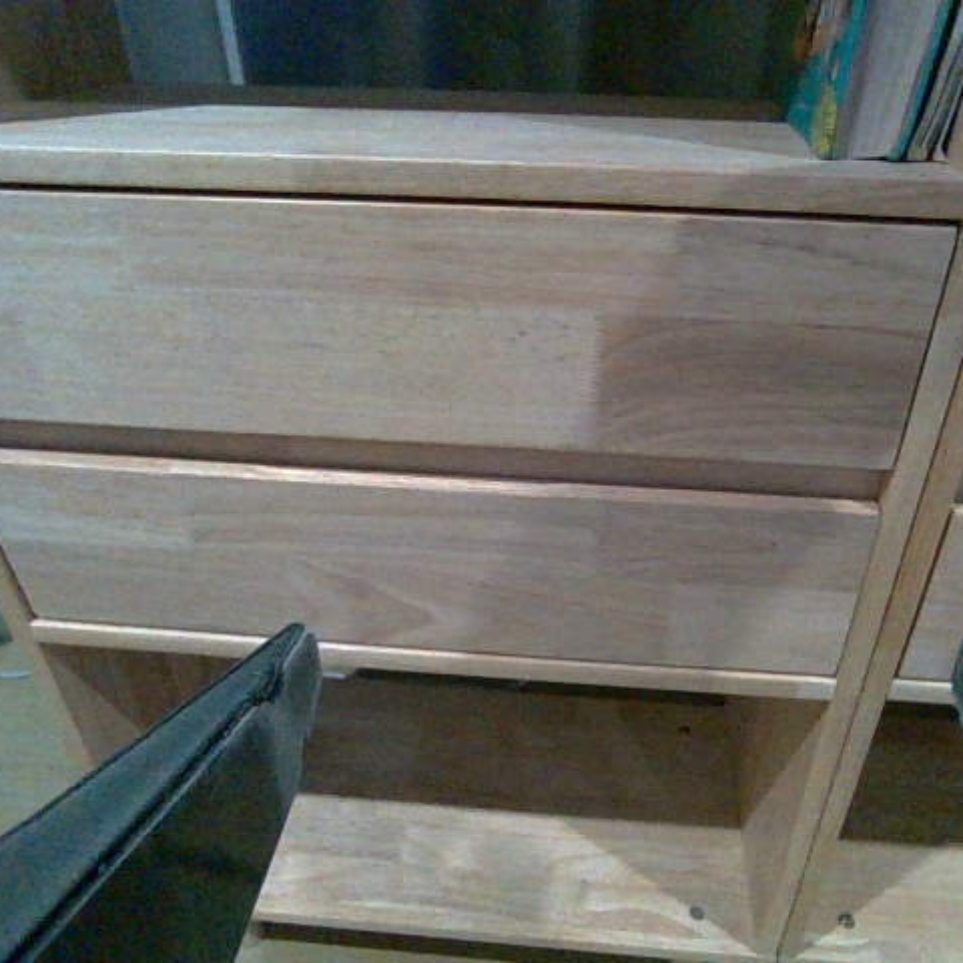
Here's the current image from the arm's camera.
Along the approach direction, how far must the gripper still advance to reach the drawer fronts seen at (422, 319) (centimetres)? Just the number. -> 31.4
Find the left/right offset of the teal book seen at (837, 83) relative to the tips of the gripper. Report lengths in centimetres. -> right 12.4
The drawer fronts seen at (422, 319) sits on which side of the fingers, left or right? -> left
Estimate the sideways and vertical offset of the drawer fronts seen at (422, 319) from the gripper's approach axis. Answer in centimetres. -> left 7.9 and down 5.7
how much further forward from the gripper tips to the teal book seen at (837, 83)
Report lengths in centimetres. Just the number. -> 35.0
